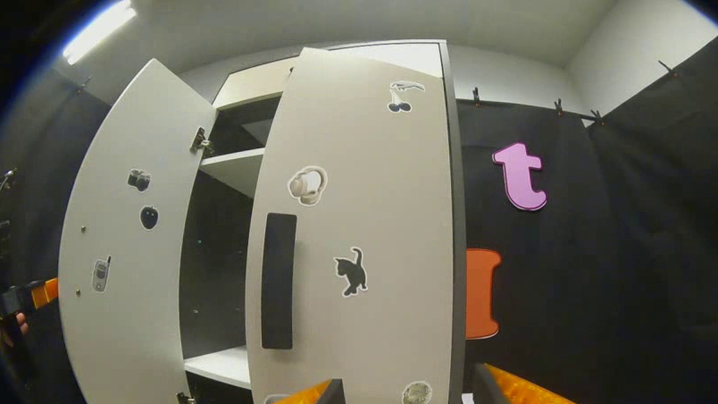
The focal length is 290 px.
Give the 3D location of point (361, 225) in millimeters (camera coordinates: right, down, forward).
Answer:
(3, 35, 368)

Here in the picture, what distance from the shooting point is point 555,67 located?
1525 millimetres

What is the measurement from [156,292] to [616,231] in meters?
1.230

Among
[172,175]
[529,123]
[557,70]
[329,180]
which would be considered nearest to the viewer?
[329,180]

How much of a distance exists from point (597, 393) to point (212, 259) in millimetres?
1208

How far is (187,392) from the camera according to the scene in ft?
1.199

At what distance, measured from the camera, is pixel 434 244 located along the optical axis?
35.4 centimetres

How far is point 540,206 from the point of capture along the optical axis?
76.0cm

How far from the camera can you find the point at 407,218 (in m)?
0.371

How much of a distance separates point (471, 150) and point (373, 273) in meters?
0.709

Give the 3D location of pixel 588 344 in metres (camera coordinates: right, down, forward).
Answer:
(0.695, 0.459, 0.549)

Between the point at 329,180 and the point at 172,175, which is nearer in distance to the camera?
the point at 329,180

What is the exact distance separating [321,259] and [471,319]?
585 mm

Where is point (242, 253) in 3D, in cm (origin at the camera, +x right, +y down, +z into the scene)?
(-30.8, 13.8, 69.2)

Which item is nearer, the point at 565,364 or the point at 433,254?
the point at 433,254

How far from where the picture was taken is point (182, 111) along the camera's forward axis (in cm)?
47.1

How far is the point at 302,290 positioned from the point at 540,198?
2.584 ft

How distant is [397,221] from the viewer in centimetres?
37.1

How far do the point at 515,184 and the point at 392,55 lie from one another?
0.585m

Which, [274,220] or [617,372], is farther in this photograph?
[617,372]

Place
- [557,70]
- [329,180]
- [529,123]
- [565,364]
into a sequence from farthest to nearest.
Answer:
[557,70]
[529,123]
[565,364]
[329,180]

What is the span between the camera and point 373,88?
1.456ft

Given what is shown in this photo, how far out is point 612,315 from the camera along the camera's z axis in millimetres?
549
